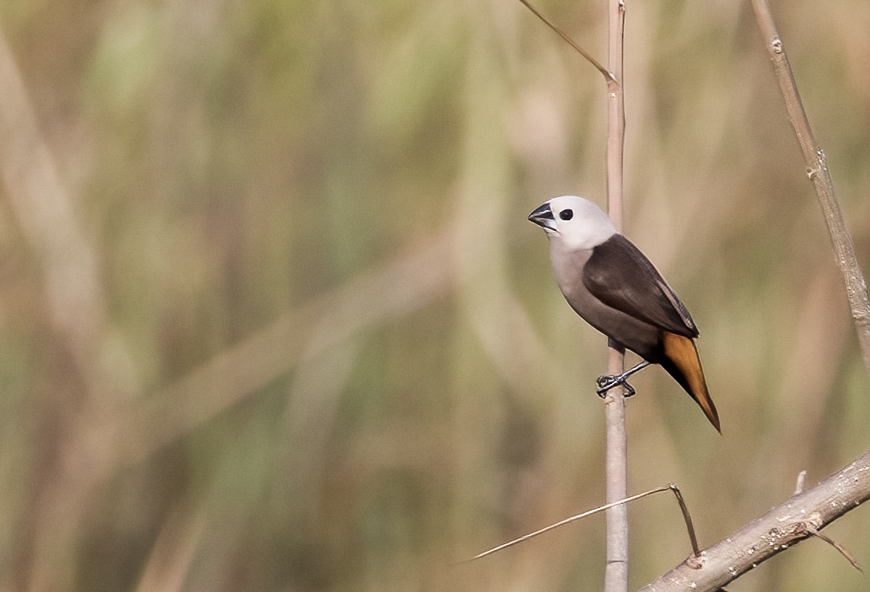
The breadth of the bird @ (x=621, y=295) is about 0.034 meters.
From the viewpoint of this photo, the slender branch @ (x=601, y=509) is 0.607 meters away.
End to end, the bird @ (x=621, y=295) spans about 0.114 meters.
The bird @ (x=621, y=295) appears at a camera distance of 0.656 meters.
